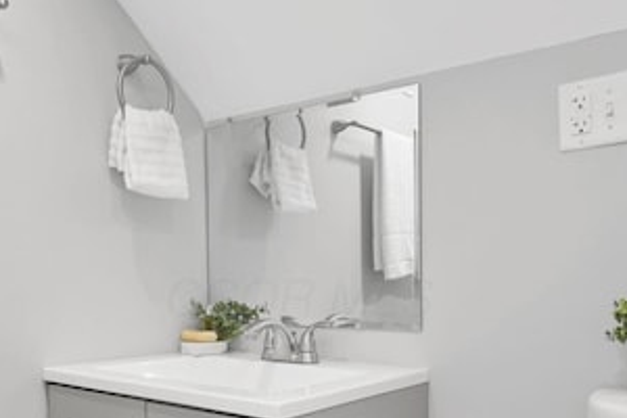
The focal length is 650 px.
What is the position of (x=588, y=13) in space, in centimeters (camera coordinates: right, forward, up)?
(49, 122, 34)

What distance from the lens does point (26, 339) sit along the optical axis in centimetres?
135

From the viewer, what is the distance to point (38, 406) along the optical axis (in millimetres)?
1358

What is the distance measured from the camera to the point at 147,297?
63.3 inches

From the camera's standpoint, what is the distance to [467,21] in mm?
1332

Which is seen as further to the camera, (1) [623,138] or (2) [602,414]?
(1) [623,138]

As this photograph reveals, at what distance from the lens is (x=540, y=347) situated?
1.23 m

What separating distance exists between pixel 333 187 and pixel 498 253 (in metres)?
0.43

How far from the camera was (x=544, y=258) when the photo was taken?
48.9 inches

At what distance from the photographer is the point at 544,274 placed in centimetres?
124

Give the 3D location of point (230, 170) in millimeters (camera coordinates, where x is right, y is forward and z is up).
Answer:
(-221, 1753, 96)

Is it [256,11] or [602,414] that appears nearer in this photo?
[602,414]

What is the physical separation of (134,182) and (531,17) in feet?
2.96

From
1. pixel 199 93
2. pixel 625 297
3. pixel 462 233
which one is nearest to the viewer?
pixel 625 297

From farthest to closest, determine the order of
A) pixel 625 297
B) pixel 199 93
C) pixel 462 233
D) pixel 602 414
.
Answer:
pixel 199 93, pixel 462 233, pixel 625 297, pixel 602 414

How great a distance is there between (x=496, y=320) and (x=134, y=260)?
0.87m

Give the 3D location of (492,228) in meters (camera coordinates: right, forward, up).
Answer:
(0.36, 1.31, -0.04)

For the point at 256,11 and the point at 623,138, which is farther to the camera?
the point at 256,11

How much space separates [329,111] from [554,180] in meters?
0.55

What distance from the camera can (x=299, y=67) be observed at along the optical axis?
1.57 m

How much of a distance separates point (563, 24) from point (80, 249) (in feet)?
3.61

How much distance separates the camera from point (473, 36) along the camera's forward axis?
134cm

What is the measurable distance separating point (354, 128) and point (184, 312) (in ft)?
2.16
